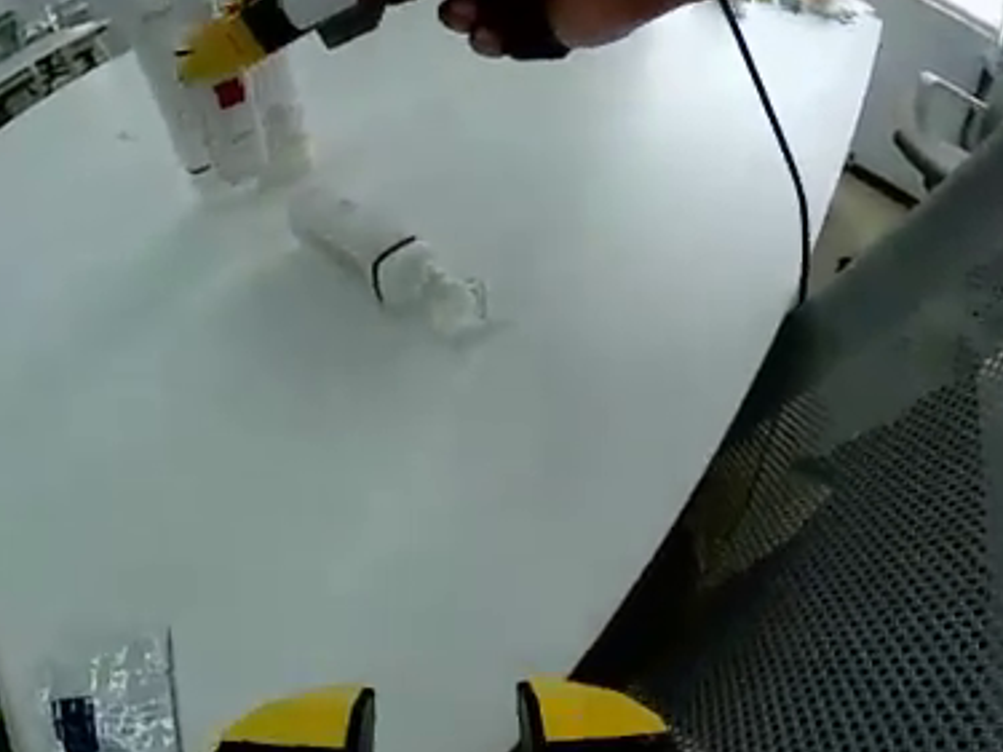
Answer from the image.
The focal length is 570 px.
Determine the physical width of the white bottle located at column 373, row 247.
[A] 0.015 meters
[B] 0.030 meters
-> [B] 0.030 meters
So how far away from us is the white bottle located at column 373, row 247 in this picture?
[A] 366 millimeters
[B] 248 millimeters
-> [B] 248 millimeters
